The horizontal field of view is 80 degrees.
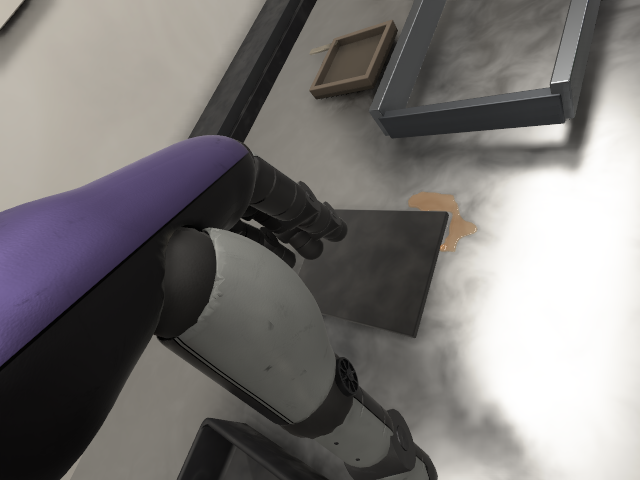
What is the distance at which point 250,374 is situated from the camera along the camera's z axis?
136 millimetres

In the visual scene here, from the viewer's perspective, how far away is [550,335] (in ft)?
1.161

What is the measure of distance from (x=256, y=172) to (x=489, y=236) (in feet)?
1.027

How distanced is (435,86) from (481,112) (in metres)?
0.171

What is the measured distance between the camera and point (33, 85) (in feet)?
2.405

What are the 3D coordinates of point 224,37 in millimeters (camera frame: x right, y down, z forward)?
(-259, -550, 1030)

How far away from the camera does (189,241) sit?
127 millimetres

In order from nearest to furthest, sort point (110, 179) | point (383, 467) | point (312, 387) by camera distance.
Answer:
point (110, 179), point (312, 387), point (383, 467)

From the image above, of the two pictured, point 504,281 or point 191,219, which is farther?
point 504,281

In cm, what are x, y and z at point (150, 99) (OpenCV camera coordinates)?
(-40.2, -33.4, 90.0)

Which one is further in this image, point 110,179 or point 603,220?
point 603,220

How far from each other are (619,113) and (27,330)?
0.533 meters

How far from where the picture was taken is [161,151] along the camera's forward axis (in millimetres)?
158

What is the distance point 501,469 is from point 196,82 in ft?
3.319

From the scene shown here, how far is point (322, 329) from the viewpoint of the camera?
15.5 cm

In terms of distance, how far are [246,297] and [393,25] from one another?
28.30 inches

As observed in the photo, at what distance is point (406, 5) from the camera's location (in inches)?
29.22

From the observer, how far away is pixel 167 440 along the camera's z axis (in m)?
0.571

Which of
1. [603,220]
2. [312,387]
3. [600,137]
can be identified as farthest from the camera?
[600,137]

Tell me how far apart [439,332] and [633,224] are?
0.686ft

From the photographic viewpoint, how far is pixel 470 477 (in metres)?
0.339

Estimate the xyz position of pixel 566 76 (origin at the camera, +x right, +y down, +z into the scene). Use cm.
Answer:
(24.3, -16.1, 37.4)

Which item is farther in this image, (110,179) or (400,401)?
(400,401)
